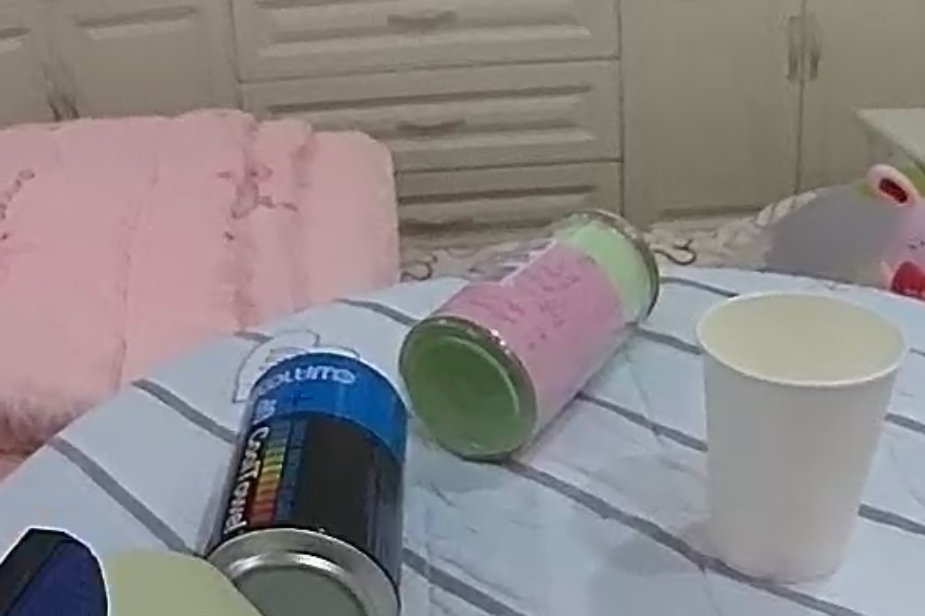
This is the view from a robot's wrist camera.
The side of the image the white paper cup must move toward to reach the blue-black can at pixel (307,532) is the left.
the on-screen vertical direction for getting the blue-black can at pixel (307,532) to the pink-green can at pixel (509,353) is up
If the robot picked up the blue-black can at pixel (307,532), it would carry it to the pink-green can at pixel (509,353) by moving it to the right in the frame.
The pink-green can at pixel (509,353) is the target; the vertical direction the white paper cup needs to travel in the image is up.
